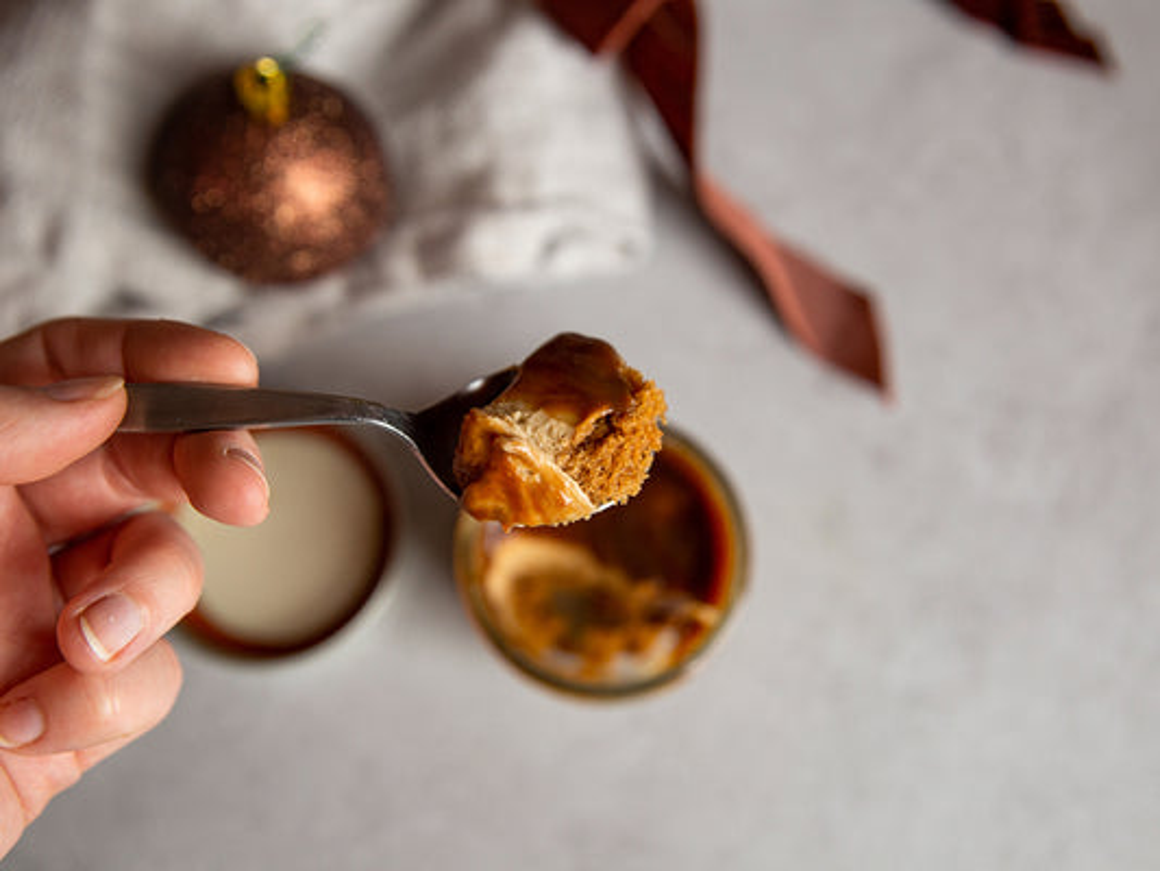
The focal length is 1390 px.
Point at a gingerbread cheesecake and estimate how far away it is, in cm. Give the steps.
Position in the image: (560, 436)
Endpoints: (464, 506), (647, 379)
Span in pixels = √((647 − 464)² + (506 − 379)²) = 223 px
Physical span ≈ 4.1 cm
Distance from the camera = focal length × physical span / span in pixels = 1390 × 4.1 / 223 = 25.6 cm
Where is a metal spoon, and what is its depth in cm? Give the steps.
Position in the image: (314, 408)
Endpoints: (131, 403), (497, 395)
Span in pixels = √((497 − 131)² + (403 − 395)²) = 366 px
Physical span ≈ 7.3 cm
Distance from the camera = focal length × physical span / span in pixels = 1390 × 7.3 / 366 = 27.7 cm
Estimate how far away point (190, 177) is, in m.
0.358
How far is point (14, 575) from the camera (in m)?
0.313
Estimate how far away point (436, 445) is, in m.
0.280
